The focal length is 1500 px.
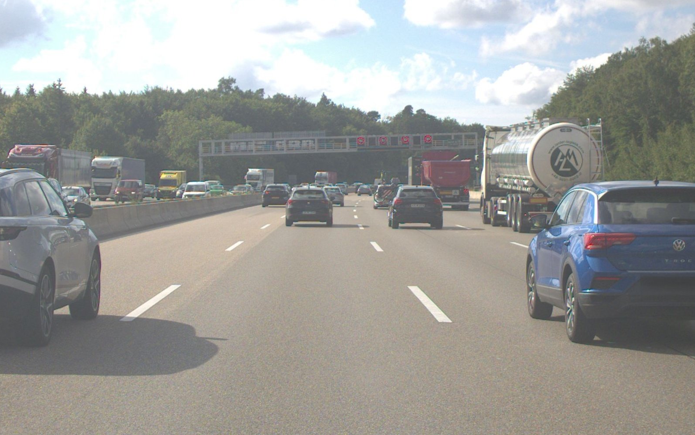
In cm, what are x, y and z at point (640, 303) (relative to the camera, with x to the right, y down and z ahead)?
(242, 70, 1240)

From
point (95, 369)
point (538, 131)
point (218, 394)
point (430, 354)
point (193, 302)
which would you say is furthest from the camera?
point (538, 131)

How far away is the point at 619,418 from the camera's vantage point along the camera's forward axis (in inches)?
390

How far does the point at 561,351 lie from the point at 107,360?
4.12 metres

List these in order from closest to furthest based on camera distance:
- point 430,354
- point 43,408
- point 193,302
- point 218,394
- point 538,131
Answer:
1. point 43,408
2. point 218,394
3. point 430,354
4. point 193,302
5. point 538,131

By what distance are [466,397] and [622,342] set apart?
8.19 feet

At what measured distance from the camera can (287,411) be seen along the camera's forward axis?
1016 centimetres

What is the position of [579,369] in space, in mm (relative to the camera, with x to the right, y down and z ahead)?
(1933, 1255, 12549)

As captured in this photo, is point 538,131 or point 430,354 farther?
point 538,131

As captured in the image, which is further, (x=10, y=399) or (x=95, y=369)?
(x=95, y=369)

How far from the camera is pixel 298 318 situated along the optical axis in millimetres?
17108

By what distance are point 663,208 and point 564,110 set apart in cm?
3374

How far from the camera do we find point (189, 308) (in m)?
18.3

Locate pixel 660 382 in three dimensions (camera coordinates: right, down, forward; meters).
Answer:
(2.51, 1.31, 12.08)

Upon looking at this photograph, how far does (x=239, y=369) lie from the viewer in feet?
40.5

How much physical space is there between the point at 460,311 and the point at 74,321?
5099mm

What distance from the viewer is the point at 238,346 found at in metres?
14.1

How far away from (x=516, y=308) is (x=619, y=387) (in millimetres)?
7293

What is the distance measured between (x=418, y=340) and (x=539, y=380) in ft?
10.4

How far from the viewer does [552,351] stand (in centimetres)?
1380

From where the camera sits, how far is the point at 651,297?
12449mm

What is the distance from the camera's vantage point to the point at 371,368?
12512 mm

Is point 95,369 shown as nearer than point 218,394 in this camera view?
No
